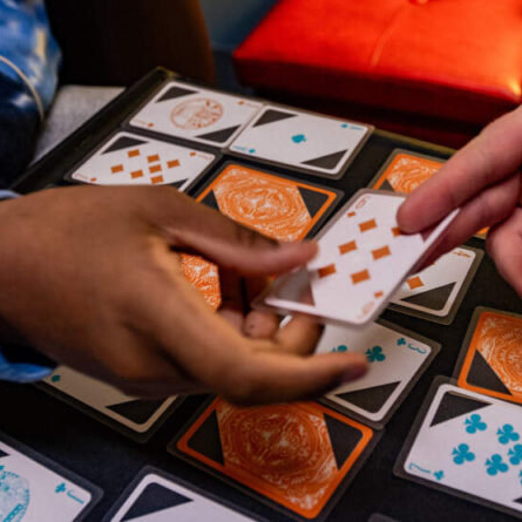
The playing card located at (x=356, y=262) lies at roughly 428 millimetres from the camera.
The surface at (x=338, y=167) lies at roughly 548 millimetres from the camera.
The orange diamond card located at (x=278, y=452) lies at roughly 415 millimetres from the camera.
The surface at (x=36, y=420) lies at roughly 430 millimetres from the camera.
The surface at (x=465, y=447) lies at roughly 414 millimetres from the camera.
